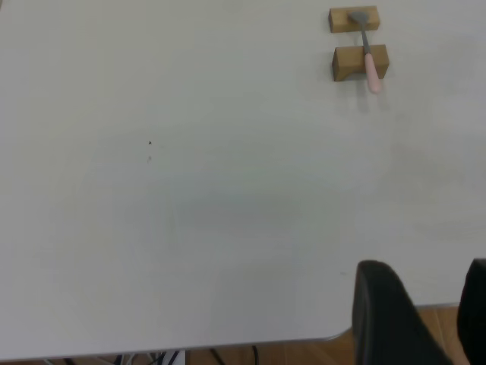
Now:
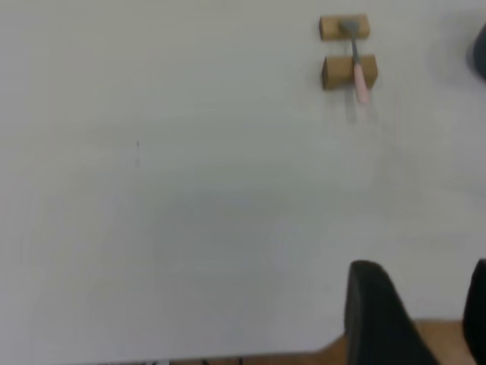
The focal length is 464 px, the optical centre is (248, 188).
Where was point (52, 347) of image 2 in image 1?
[69, 341]
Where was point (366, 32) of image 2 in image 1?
[376, 22]
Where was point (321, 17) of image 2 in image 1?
[331, 10]
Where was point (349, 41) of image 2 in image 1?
[359, 32]
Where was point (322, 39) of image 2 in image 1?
[331, 31]
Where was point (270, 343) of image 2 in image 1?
[286, 334]
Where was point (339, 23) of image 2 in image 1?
[349, 15]
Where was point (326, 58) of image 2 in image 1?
[336, 50]
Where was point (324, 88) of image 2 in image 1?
[334, 80]
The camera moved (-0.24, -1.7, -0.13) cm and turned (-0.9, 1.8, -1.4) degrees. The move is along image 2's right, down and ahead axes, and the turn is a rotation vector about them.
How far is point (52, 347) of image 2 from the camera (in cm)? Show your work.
Match in image 1: (69, 341)
Lens distortion: small
Without the rotation = (69, 341) rotated by (0.9, -1.8, 1.4) degrees = (49, 330)
Disparity in y = 330 - 347 = -17 px
Pixels from centre = 330 - 188 = 142 px
Depth = (focal length * move down - pixels from centre * move ahead) / disparity = (464 * (-1.7) - 142 * (-0.13)) / (-17) = (-788.8 - (-18.46)) / (-17) = -770.34 / (-17) = 45.3 cm
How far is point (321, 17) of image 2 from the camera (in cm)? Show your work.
Match in image 1: (331, 10)
Lens distortion: small
Without the rotation = (331, 10) rotated by (0.9, -1.8, 1.4) degrees = (321, 4)
Disparity in y = 4 - 17 = -13 px
Pixels from centre = 4 - 188 = -184 px
Depth = (focal length * move down - pixels from centre * move ahead) / disparity = (464 * (-1.7) - (-184) * (-0.13)) / (-13) = (-788.8 - 23.92) / (-13) = -812.72 / (-13) = 62.5 cm
